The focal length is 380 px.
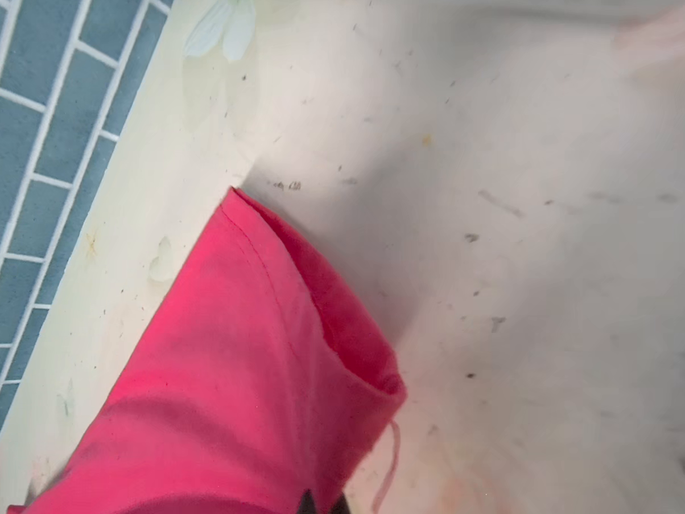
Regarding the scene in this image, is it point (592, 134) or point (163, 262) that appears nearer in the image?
point (592, 134)

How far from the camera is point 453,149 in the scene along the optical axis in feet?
0.541

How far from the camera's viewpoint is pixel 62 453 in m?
0.337

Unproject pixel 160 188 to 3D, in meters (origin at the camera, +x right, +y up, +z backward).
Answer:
(-0.146, 0.050, -0.302)

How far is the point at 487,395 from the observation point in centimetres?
14.0

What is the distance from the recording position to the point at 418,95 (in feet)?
0.589

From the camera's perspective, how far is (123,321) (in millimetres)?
306

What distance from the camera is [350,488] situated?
0.164 metres

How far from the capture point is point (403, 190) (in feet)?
0.574

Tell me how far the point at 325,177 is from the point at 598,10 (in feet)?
0.392

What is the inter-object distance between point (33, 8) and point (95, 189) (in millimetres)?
156

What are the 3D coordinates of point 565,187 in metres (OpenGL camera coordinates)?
(0.076, 0.022, -0.139)

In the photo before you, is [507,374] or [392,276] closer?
[507,374]

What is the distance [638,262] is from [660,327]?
0.062ft

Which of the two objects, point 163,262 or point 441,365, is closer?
point 441,365

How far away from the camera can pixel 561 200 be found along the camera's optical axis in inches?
5.49

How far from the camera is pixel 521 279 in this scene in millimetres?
141

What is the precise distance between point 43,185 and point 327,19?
1.098 feet

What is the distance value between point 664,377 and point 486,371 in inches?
1.94

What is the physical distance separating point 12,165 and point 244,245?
0.305 metres

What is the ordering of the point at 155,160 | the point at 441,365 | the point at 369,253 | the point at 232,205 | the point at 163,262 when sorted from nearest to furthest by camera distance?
the point at 441,365 → the point at 369,253 → the point at 232,205 → the point at 163,262 → the point at 155,160

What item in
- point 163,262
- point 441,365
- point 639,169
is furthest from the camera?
point 163,262

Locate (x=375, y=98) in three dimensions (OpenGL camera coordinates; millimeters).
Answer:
(15, 70, -193)
